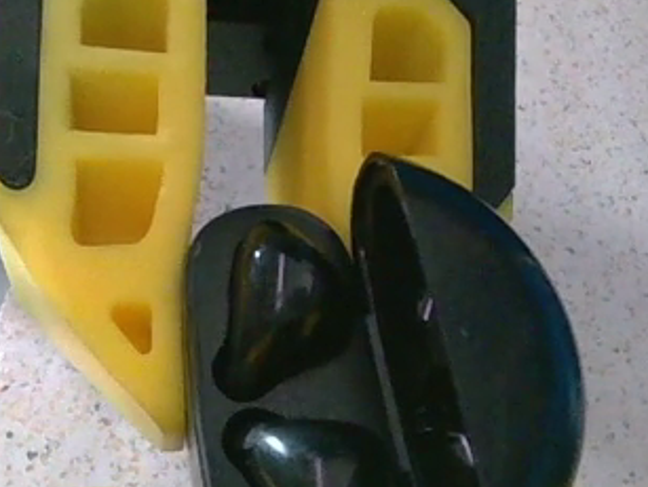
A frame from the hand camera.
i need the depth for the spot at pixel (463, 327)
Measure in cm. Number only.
8.1
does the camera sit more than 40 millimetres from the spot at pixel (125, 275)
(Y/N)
Y
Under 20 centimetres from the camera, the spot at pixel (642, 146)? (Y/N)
N
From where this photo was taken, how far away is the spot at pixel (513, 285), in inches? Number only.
3.3
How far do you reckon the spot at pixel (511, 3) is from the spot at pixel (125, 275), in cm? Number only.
6.3
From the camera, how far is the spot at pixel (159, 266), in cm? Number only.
9.9
